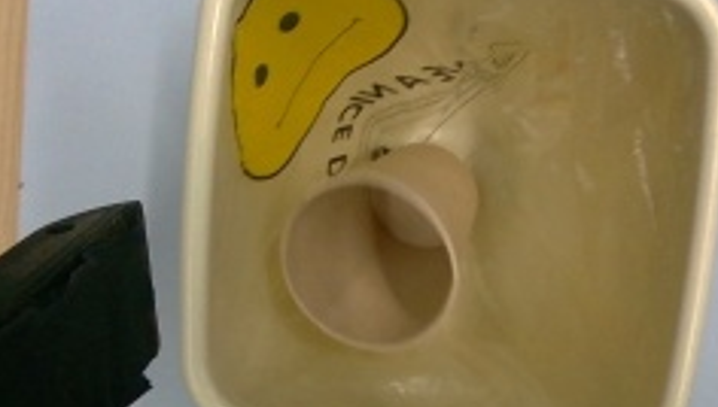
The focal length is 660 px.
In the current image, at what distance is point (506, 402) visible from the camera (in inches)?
8.85

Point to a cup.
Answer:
(375, 259)

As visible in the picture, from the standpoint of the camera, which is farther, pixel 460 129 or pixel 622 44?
pixel 460 129

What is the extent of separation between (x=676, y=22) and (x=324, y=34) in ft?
0.382

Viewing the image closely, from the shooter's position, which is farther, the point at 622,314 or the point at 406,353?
the point at 406,353

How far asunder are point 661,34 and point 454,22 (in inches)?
2.70

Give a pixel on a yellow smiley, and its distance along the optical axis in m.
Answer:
(305,56), 0.240 m

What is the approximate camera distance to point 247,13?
0.207m

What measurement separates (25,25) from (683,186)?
34.0 centimetres

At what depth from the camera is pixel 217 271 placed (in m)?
0.209

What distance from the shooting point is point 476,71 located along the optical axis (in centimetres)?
26.8

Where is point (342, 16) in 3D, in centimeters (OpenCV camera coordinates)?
(-0.5, -6.4, 22.7)

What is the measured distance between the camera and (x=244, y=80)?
22.0 cm

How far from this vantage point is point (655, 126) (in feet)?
0.681

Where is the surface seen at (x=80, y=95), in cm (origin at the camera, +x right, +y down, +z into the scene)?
(-14.2, -5.6, 35.2)

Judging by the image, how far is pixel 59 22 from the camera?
350 mm

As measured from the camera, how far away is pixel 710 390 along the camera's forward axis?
333 millimetres

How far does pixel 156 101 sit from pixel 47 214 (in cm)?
8.2

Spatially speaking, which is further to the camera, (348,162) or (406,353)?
(348,162)
